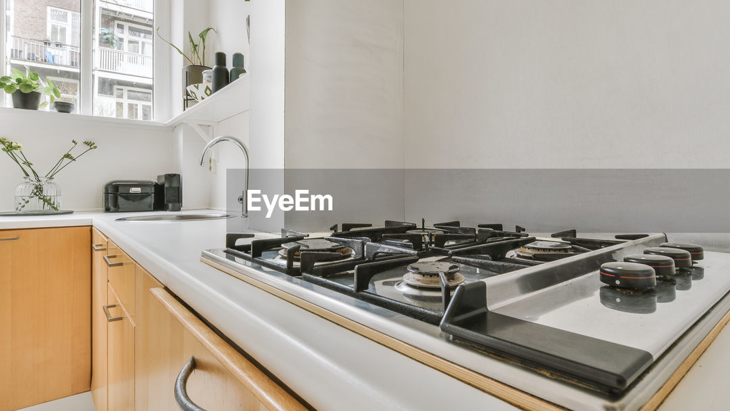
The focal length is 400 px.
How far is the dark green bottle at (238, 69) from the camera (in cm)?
179.8
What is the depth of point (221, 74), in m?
1.838
